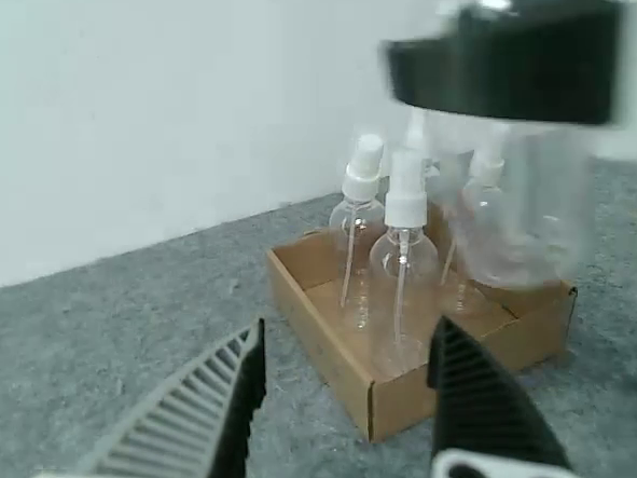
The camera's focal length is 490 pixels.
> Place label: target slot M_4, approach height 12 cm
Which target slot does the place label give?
Slot M_4
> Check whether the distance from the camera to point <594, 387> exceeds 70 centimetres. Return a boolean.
false
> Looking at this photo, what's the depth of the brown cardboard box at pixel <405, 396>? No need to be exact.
around 30 centimetres
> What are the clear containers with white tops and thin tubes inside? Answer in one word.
Bottles
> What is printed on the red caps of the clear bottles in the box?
The caps are white, not red.
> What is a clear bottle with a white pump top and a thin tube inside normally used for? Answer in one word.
Spraying
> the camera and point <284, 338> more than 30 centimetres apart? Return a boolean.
true
